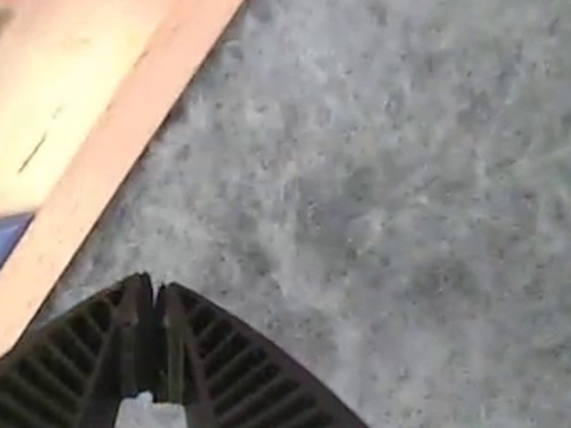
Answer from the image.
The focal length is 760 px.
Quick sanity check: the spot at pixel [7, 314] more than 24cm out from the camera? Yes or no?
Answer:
no
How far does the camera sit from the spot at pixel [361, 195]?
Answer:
approximately 15.1cm
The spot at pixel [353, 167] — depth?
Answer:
approximately 15.0cm
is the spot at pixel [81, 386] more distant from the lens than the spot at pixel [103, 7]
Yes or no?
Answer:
no
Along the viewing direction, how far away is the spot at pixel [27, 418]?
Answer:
approximately 9.2cm
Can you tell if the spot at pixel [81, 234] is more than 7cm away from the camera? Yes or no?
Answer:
yes
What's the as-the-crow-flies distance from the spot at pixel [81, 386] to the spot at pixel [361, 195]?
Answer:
approximately 7.0cm
